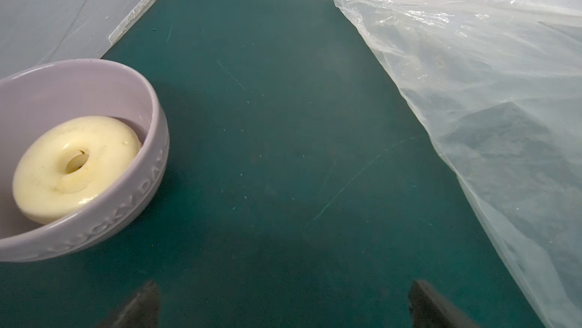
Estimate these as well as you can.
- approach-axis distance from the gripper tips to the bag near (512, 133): 13.8 centimeters
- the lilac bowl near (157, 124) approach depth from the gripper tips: 7.7 centimeters
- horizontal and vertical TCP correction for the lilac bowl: Left 7.4 centimeters; up 3.8 centimeters
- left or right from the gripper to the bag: Right
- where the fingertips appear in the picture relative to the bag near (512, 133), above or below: Below
